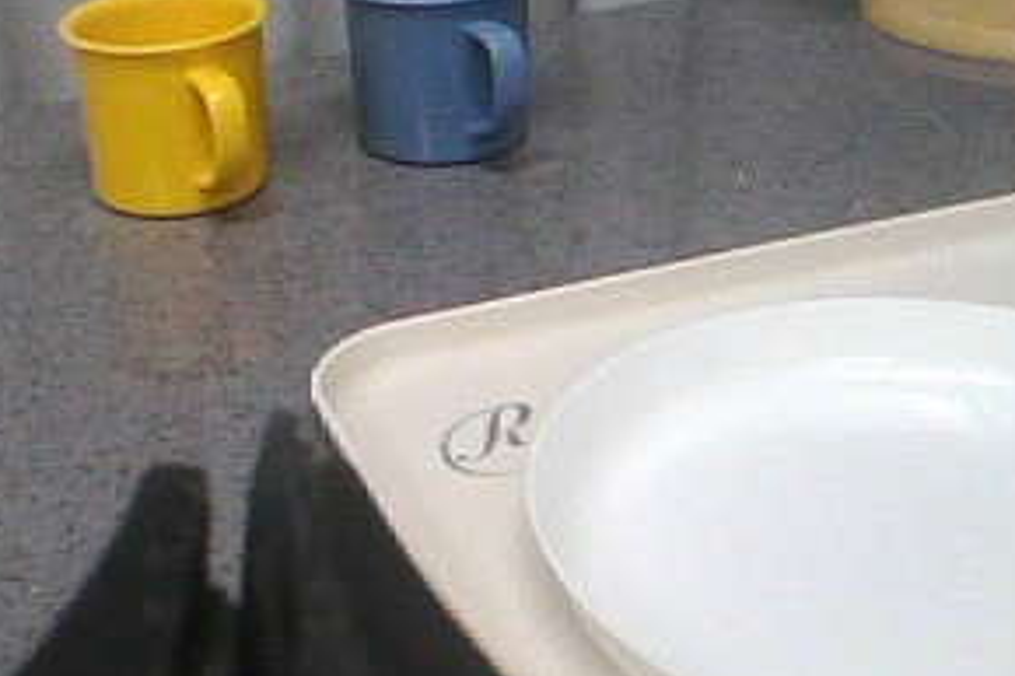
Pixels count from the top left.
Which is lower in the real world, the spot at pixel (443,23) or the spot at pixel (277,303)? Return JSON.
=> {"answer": "spot at pixel (277,303)"}
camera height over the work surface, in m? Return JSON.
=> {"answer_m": 0.247}
